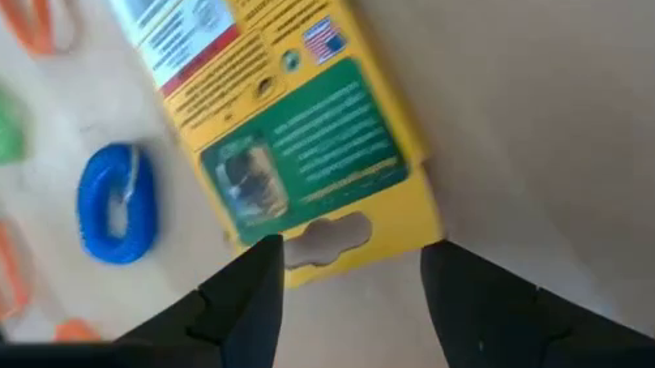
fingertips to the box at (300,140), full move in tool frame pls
1.5 cm left, 2.6 cm up, 1.4 cm forward

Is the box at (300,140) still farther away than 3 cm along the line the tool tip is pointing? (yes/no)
no

